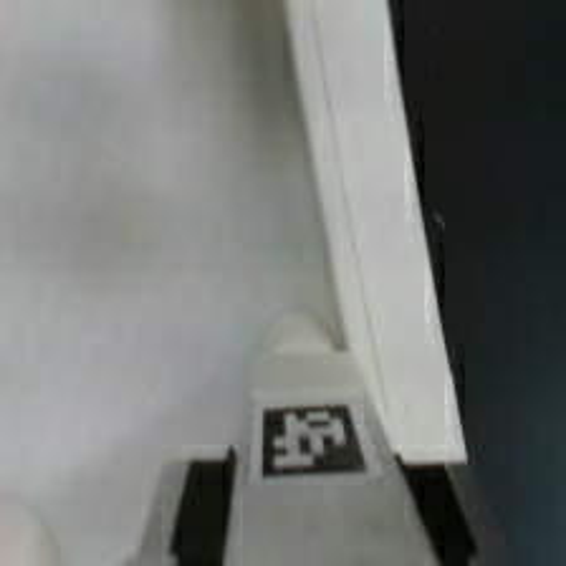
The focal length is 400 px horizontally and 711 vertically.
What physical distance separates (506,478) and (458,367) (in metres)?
0.03

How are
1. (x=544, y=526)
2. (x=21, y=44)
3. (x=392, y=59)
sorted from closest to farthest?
(x=392, y=59)
(x=21, y=44)
(x=544, y=526)

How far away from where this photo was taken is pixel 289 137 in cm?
14.2

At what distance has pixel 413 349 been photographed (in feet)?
0.40

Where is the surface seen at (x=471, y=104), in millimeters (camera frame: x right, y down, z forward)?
(66, -35, 143)

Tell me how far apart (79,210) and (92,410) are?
0.04 m

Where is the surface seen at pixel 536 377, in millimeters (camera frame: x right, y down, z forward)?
(95, 21, 153)

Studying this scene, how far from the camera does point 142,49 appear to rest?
138mm

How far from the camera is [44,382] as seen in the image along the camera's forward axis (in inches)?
5.82

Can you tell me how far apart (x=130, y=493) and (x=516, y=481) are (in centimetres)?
14.9

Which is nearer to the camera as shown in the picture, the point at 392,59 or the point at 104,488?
the point at 392,59

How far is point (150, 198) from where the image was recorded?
14.3cm

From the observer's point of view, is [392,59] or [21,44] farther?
[21,44]

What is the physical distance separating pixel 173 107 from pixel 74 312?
55 mm

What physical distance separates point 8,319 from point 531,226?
19.2cm

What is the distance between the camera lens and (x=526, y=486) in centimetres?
15.6

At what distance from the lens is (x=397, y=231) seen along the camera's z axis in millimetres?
119

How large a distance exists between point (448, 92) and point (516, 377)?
66 millimetres

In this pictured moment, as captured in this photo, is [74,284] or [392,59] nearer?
[392,59]

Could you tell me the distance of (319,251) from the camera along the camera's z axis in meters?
0.14

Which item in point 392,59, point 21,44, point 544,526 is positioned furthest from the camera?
point 544,526

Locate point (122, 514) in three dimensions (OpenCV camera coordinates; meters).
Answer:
(-0.063, 0.051, 0.153)

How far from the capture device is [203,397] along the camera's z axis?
15.0 cm
